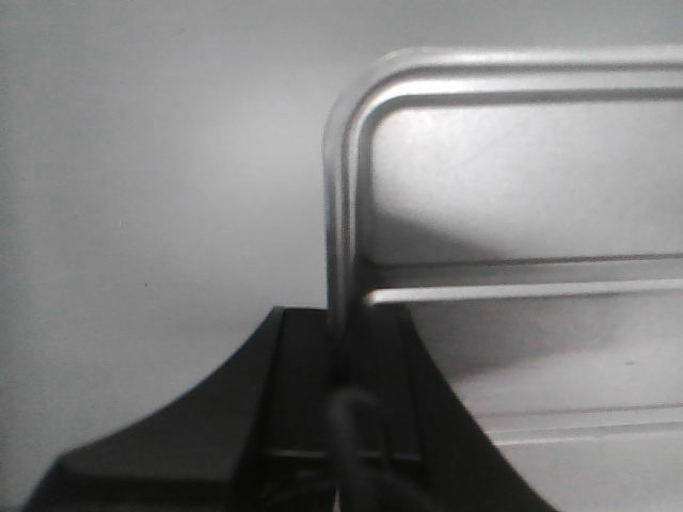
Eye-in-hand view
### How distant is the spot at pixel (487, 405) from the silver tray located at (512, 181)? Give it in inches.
2.6

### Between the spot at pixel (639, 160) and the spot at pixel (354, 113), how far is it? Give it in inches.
2.9

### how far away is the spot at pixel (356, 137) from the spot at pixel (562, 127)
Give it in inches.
2.0

